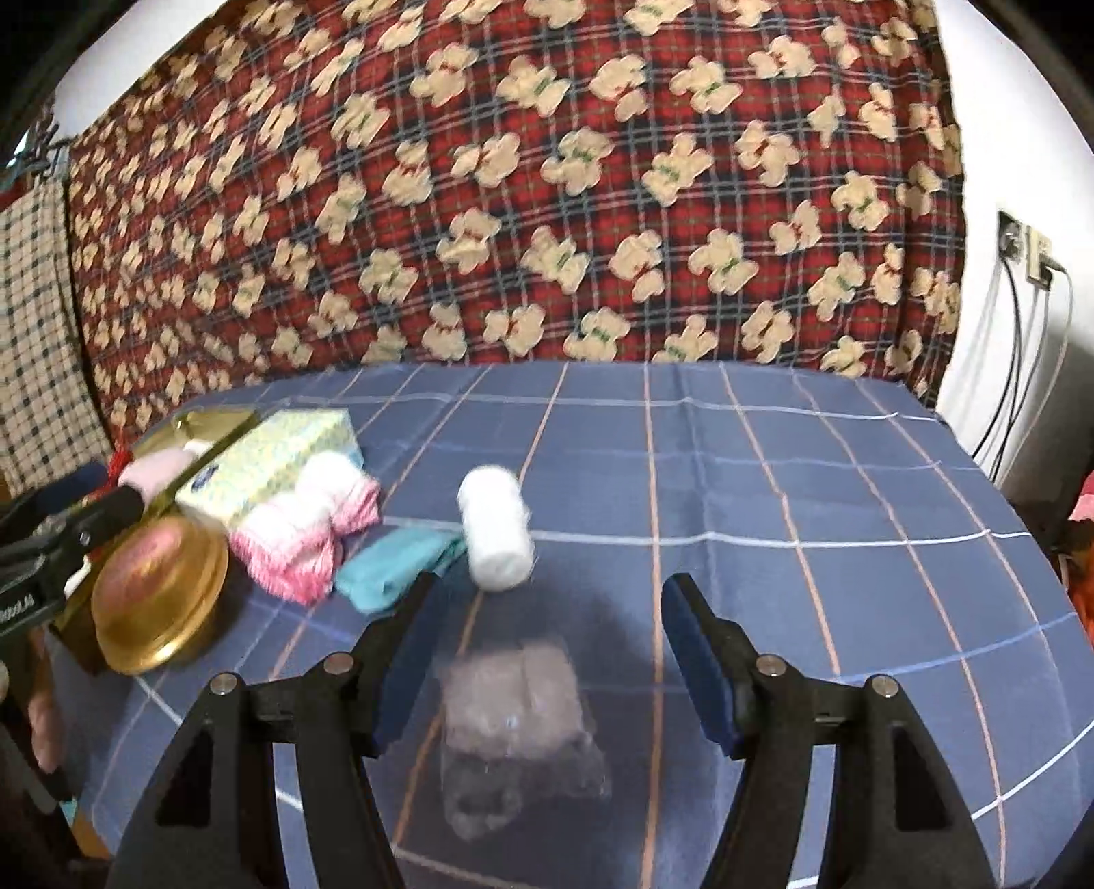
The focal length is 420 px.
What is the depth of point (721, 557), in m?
0.214
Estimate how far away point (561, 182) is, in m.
0.360
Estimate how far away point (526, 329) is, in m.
0.472
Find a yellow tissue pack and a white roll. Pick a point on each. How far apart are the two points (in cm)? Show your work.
Yellow tissue pack: pixel (264, 464), depth ≈ 22.6 cm
White roll: pixel (491, 507), depth ≈ 22.0 cm
Gap in the image plane ≈ 15.7 cm
Depth gap = 22.6 − 22.0 = 0.6 cm
Distance = √(gap in the image plane² + depth gap²) = √(15.7² + 0.6²) = 15.7 cm
